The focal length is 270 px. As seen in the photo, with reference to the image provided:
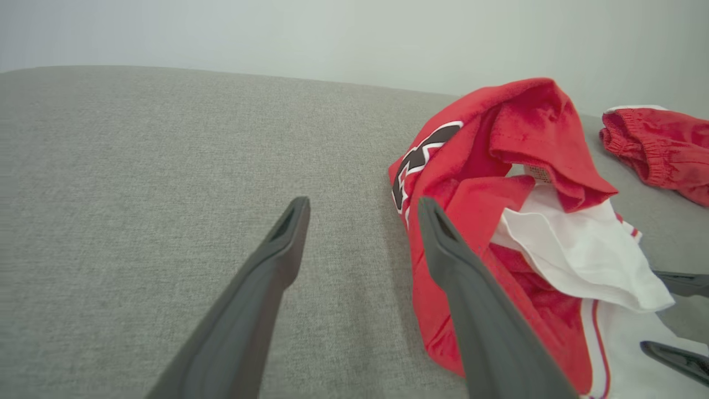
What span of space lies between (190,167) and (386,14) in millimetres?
416

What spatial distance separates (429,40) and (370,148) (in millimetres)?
353

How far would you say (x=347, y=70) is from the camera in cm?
50.2

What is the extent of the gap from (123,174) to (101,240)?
2.09 inches

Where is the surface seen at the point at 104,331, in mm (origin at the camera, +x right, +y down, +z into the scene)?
(-113, 64, 118)

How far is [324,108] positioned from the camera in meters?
0.288

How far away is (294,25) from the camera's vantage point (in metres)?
0.434

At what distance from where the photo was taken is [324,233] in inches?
6.96

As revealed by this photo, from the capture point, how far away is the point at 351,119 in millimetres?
280

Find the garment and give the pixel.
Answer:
(526, 122)

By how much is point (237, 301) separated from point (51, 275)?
0.452ft

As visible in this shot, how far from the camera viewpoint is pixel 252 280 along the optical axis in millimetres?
71

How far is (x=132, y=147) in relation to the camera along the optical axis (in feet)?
0.642

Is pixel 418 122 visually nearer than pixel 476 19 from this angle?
Yes

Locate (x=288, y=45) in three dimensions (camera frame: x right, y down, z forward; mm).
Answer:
(-109, -244, 453)

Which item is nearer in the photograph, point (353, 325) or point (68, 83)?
point (353, 325)

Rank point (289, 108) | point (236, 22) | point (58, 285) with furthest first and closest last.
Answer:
point (236, 22) → point (289, 108) → point (58, 285)

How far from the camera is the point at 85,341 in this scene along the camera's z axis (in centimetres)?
11.3
